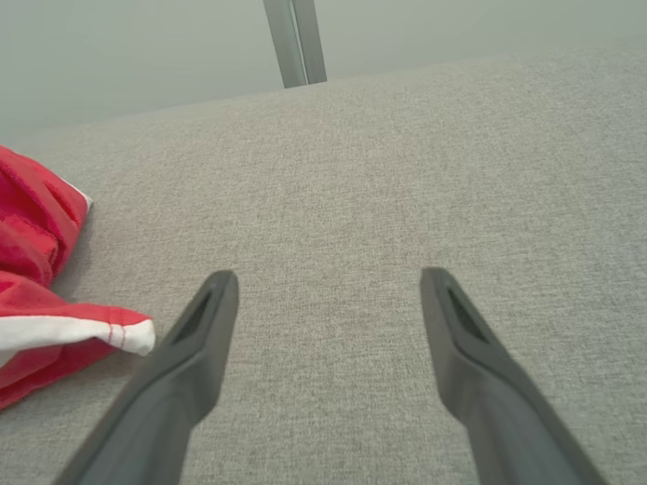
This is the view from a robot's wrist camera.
Measured from the camera, the closer of pixel <382, 179> and pixel <350, 74> is pixel <382, 179>.
Pixel <385, 173> and pixel <616, 47> differ in depth, and the closer of them is pixel <385, 173>.
Of pixel <174, 415> and pixel <380, 19>, the one sitting further away is pixel <380, 19>.
